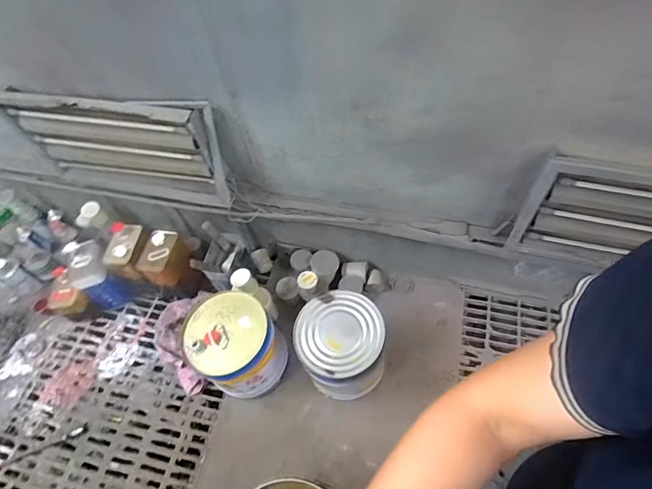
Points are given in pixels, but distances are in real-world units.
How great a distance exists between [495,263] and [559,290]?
294mm

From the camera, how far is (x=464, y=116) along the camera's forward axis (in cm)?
105.4

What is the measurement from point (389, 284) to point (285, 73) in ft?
3.615

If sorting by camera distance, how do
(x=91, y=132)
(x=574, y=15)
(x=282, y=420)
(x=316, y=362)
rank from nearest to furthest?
(x=574, y=15) < (x=316, y=362) < (x=91, y=132) < (x=282, y=420)

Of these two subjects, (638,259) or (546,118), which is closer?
(638,259)

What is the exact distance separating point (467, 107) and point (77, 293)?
66.93 inches

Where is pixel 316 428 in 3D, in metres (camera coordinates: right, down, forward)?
(-0.032, 0.727, 1.623)

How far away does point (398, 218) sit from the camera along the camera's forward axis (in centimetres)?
147.4

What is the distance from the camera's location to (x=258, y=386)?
4.915ft

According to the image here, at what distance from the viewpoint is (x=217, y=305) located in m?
1.449

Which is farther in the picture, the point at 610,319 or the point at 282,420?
the point at 282,420

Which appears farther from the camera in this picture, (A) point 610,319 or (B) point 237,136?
(B) point 237,136

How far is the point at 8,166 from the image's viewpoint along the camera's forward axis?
1926mm

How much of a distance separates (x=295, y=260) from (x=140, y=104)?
87.9cm

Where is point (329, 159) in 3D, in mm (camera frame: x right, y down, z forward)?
(13, -281, 1342)

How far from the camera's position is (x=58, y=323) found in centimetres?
198.4

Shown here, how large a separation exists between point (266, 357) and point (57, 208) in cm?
153.6

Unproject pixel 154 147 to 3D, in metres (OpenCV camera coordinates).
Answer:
(-0.580, -0.332, 1.421)

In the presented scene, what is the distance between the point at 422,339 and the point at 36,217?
202.1 centimetres

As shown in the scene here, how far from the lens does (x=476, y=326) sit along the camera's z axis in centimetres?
174.9

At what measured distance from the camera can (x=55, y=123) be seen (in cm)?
142.8

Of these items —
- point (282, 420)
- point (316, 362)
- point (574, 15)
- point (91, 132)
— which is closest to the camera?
point (574, 15)

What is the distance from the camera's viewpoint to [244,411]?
164.3 cm
